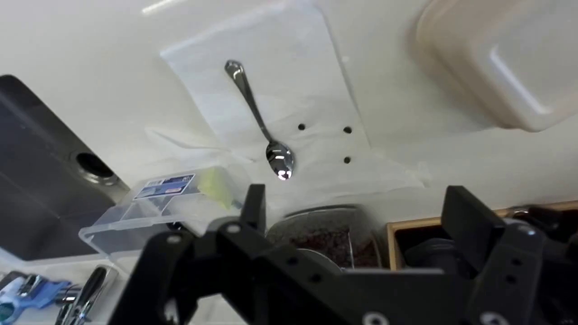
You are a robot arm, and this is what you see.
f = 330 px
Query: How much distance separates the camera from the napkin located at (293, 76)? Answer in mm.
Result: 358
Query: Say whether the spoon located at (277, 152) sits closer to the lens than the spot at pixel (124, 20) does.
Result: nope
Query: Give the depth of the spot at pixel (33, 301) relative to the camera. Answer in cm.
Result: 86.9
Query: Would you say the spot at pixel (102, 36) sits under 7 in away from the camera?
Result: nope
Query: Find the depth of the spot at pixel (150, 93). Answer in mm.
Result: 404
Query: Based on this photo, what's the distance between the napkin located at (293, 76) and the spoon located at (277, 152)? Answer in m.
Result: 0.106
